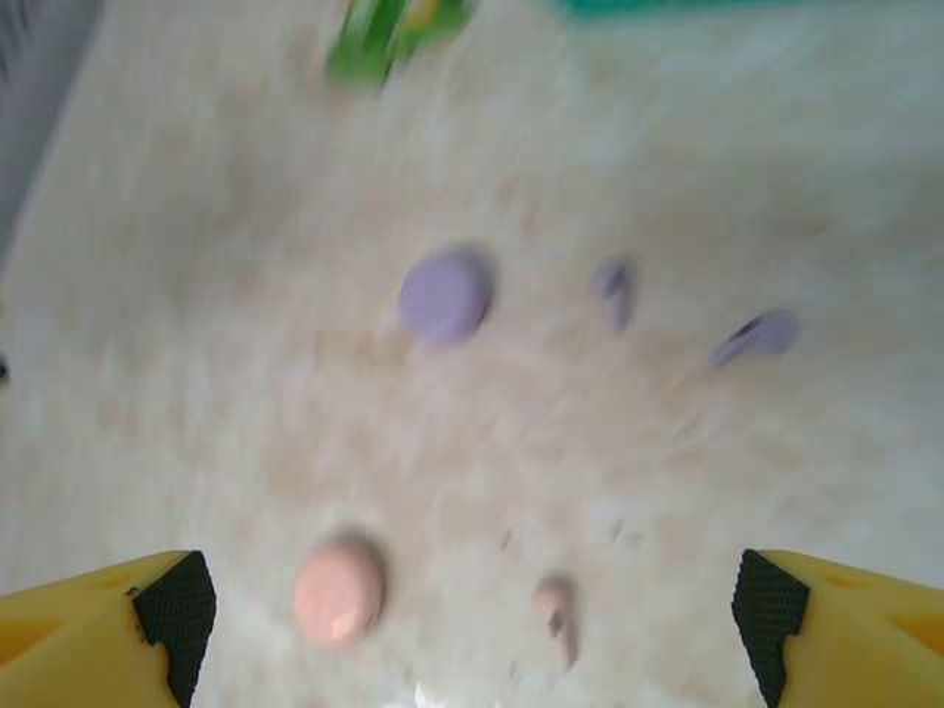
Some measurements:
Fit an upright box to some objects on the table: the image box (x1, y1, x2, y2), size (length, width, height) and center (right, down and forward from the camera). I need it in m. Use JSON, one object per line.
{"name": "small pink clay piece", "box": [294, 541, 384, 648], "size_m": [0.050, 0.044, 0.016], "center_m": [-0.065, 0.122, 0.293]}
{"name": "small purple clay piece", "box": [398, 249, 491, 345], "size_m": [0.048, 0.047, 0.021], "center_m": [-0.012, -0.027, 0.308]}

